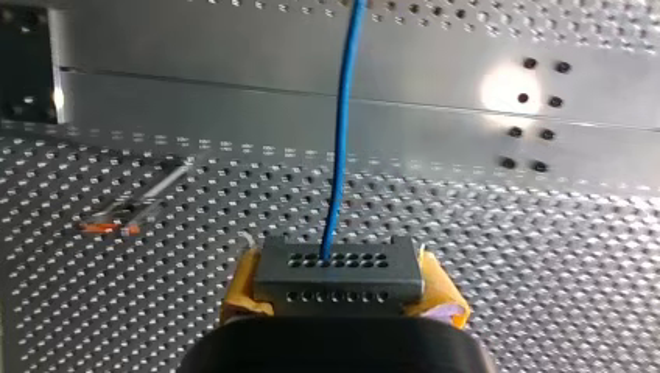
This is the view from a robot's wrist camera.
Tell me how far it is between pixel (288,221) and pixel (576,75). Report lengths in inches. Just the number. Answer: 11.6
Check whether the distance from the camera to pixel (618,156) exceeds 10 in. Answer: yes
Judging from the image, how far is pixel (228,258) from pixel (218,204)? Report lengths in inches. Just the number. Answer: 2.3
Can you tell how far pixel (218,204) is from the camera? Report lengths in inches. Just the number. Answer: 18.0
Estimate the distance from the camera to pixel (189,199). Report lengths in inches. Just the number. Answer: 18.0
